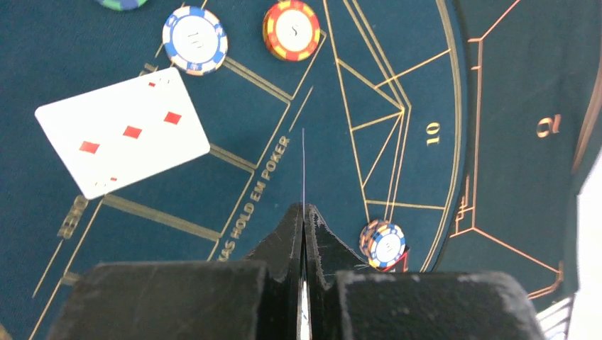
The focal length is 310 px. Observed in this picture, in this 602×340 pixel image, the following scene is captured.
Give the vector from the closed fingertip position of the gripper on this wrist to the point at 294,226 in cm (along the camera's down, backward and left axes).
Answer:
(-0.7, 3.7, 0.2)

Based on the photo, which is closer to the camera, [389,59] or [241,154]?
[241,154]

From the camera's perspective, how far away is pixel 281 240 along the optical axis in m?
0.097

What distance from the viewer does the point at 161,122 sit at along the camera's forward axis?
8.50 inches

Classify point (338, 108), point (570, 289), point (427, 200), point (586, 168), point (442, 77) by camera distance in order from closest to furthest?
point (338, 108) < point (442, 77) < point (427, 200) < point (586, 168) < point (570, 289)

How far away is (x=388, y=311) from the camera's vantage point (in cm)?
3.1

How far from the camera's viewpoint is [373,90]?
0.277 metres

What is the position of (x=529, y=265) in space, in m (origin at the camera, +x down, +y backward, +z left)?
(0.135, -0.448, -0.327)

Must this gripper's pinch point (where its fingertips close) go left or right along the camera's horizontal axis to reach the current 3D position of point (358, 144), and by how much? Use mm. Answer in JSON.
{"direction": "right", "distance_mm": 49}

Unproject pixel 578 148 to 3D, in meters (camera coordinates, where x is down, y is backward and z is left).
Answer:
(-0.037, -0.433, -0.387)

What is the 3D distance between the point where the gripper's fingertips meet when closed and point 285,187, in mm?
118

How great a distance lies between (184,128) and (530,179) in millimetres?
428

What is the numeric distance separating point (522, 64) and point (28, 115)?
459 millimetres

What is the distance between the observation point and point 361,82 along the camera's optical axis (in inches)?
10.65

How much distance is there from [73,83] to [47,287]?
0.461 feet

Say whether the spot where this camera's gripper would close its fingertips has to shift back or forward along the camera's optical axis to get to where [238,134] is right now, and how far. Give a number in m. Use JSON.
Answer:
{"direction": "forward", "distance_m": 0.091}

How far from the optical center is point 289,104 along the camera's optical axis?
0.250 m

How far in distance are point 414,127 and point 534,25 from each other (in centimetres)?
19.9

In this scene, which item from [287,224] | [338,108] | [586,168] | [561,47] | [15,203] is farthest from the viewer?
[586,168]

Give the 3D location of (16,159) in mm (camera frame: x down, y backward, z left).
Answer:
(-9, -189, 180)

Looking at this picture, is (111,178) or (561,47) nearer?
(111,178)

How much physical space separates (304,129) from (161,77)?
0.114 metres

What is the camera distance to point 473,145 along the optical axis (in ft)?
1.132

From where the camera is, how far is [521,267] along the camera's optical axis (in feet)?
1.448

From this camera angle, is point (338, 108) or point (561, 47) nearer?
point (338, 108)

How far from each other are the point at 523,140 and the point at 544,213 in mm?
131

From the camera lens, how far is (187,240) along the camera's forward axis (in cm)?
24.1
